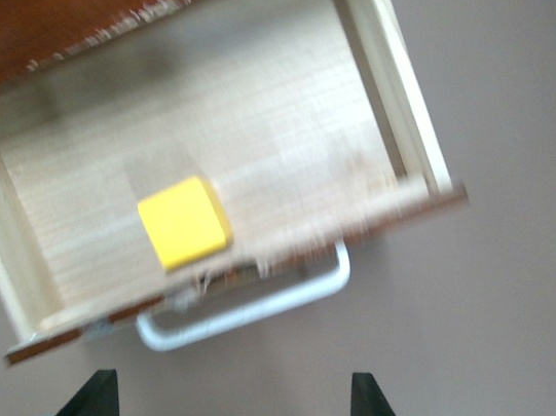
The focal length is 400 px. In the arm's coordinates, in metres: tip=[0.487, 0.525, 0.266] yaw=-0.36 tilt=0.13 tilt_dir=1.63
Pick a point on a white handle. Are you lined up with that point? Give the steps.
White handle: at (160, 339)
Where the gripper would land: (258, 317)
Gap right in the image ≈ -0.072 m
Gap up in the image ≈ -0.014 m
Image right, in the arm's axes = (cos(yaw), sin(yaw)) = (cos(-0.36), sin(-0.36)) = (0.936, -0.352)
Image up, in the arm's axes = (-sin(yaw), cos(yaw)) = (0.352, 0.936)
Move = gap right × image right + gap up × image up = -0.072 × (0.936, -0.352) + (-0.014) × (0.352, 0.936) = (-0.072, 0.012) m
Goal = tip + move = (0.487, 0.525) + (-0.072, 0.012) = (0.415, 0.537) m
Distance to move = √((-0.072)² + 0.012²) = 0.073 m
Lined up (within 0.02 m)? 0.073 ≥ 0.02, so no
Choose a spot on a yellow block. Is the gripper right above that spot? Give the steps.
Yellow block: at (185, 221)
Where the gripper would land: (258, 317)
Gap right in the image ≈ -0.047 m
Gap up in the image ≈ 0.072 m
Image right, in the arm's axes = (cos(yaw), sin(yaw)) = (cos(-0.36), sin(-0.36)) = (0.936, -0.352)
Image up, in the arm's axes = (-sin(yaw), cos(yaw)) = (0.352, 0.936)
Move = gap right × image right + gap up × image up = -0.047 × (0.936, -0.352) + 0.072 × (0.352, 0.936) = (-0.019, 0.084) m
Goal = tip + move = (0.487, 0.525) + (-0.019, 0.084) = (0.468, 0.609) m
Distance to move = √((-0.019)² + 0.084²) = 0.086 m
Lined up (within 0.02 m)? 0.086 ≥ 0.02, so no
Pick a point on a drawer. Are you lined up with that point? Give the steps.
Drawer: at (276, 95)
Where the gripper would land: (258, 317)
Gap right in the image ≈ 0.017 m
Gap up in the image ≈ 0.172 m
Image right, in the arm's axes = (cos(yaw), sin(yaw)) = (cos(-0.36), sin(-0.36)) = (0.936, -0.352)
Image up, in the arm's axes = (-sin(yaw), cos(yaw)) = (0.352, 0.936)
Move = gap right × image right + gap up × image up = 0.017 × (0.936, -0.352) + 0.172 × (0.352, 0.936) = (0.076, 0.155) m
Goal = tip + move = (0.487, 0.525) + (0.076, 0.155) = (0.563, 0.680) m
Distance to move = √(0.076² + 0.155²) = 0.173 m
Lined up (within 0.02 m)? 0.173 ≥ 0.02, so no
